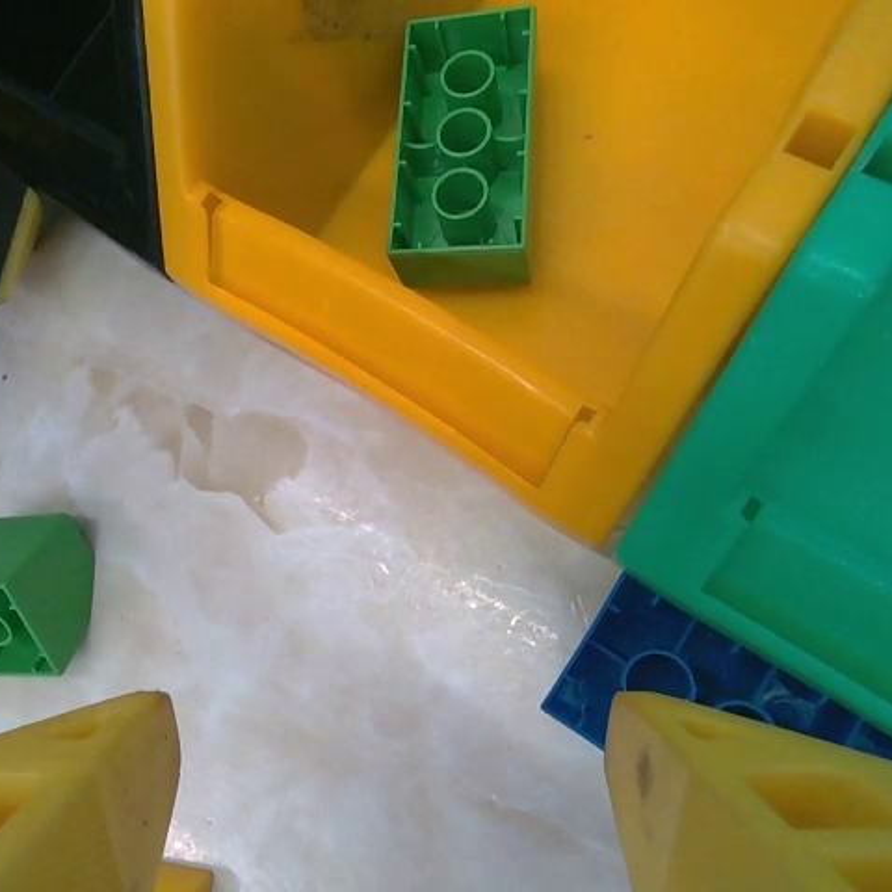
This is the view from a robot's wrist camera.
Q1. Cutting the photo along a vertical line between the blue lego located at (x=642, y=645) and the green lego located at (x=459, y=190), which half, left or right, would the green lego located at (x=459, y=190) end up in?
A1. Left

Q2. Rotate the picture 90 degrees clockwise. Does the blue lego located at (x=642, y=645) end up above or below the green lego located at (x=459, y=190)?
A2. Below

Q3. Is the yellow-orange bin located at (x=699, y=125) closer to the image's right edge than to its left edge?
A3. Yes

Q4. Taking the top-left corner as the origin, which would have the maximum y pixel coordinate, the blue lego located at (x=642, y=645) or the green lego located at (x=459, y=190)?
A4. The blue lego

